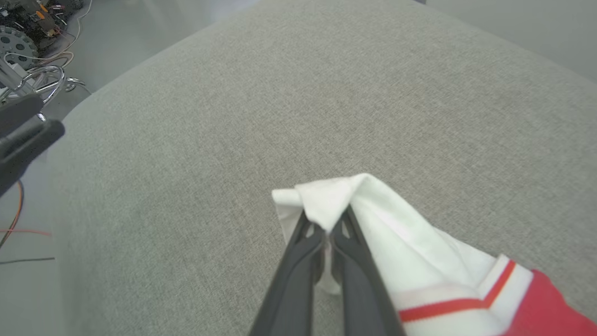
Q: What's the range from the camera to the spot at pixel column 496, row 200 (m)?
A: 0.159 m.
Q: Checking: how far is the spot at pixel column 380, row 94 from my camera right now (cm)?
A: 23.0 cm.
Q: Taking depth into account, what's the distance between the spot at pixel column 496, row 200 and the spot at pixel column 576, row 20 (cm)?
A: 38.4 cm.
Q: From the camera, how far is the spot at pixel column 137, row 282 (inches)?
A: 7.8 in.
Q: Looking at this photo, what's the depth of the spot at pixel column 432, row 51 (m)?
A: 0.251 m.
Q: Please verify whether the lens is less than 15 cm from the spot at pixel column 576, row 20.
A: Nope.
